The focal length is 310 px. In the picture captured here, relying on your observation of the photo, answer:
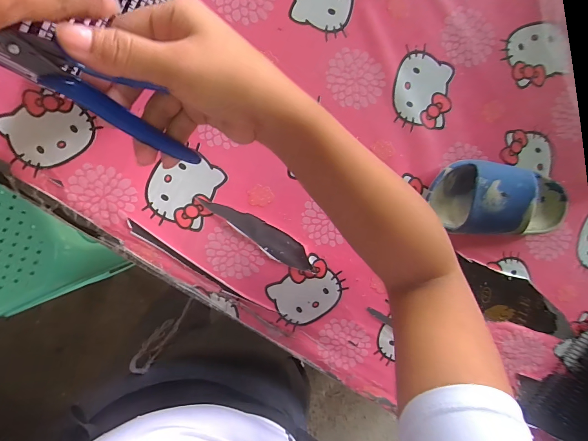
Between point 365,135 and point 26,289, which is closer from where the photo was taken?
point 365,135

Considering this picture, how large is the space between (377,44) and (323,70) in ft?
0.226

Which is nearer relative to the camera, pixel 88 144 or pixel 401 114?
pixel 88 144

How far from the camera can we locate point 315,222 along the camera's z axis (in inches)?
14.12

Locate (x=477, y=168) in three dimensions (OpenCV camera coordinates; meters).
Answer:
(0.200, -0.057, 0.339)

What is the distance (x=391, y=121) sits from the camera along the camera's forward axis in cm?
35.9

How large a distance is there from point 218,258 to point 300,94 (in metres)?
0.218

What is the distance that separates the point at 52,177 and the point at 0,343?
1.250m

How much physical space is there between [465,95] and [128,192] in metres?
0.398

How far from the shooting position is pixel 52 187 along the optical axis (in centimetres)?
31.6

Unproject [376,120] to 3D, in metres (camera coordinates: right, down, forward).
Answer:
(0.095, -0.114, 0.356)

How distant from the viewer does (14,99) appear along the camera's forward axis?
0.996 feet

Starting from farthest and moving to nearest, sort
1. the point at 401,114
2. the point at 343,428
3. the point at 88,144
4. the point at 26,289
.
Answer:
the point at 343,428
the point at 26,289
the point at 401,114
the point at 88,144

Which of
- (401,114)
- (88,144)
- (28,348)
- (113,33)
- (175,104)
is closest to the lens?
(113,33)

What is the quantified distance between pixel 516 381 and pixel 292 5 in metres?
0.543

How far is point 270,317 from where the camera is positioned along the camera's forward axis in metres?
0.361

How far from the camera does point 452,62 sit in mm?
364

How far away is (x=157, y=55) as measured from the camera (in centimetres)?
16.0

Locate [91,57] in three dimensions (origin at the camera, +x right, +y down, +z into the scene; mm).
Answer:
(-102, -82, 156)

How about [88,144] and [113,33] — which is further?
[88,144]

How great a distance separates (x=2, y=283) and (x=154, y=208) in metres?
0.466

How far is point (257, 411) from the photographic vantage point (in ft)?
1.134

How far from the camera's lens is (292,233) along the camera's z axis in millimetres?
358
